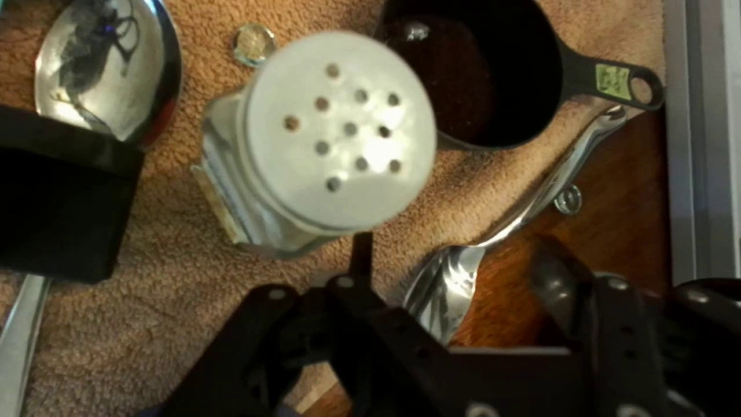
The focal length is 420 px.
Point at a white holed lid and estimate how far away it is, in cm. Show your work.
Pixel: (341, 130)
Edge pixels: (284, 47), (393, 216)
Size in the image = √((393 − 284)² + (216 − 47)²) = 201 px
Physical size ≈ 3.9 cm
Depth = focal length × physical size ÷ size in the image = 420 × 3.9 ÷ 201 = 8.1 cm
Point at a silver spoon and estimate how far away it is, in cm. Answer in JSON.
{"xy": [448, 284], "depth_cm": 20.3}
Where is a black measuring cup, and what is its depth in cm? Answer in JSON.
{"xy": [472, 69], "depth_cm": 21.9}
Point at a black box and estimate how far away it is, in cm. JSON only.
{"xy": [63, 197], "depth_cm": 13.2}
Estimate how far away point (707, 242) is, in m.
0.27
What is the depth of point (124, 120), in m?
0.14
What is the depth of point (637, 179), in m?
0.29
